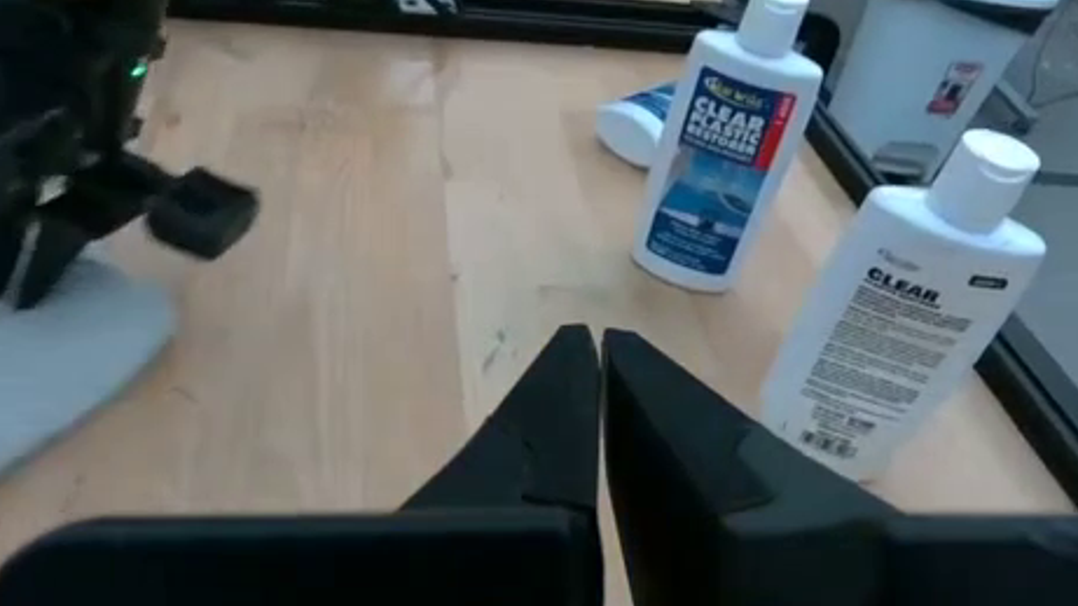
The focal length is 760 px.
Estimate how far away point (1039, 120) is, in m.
2.720
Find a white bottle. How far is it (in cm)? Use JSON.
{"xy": [929, 270], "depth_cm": 28.9}
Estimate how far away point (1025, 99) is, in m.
2.802
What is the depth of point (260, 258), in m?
0.429
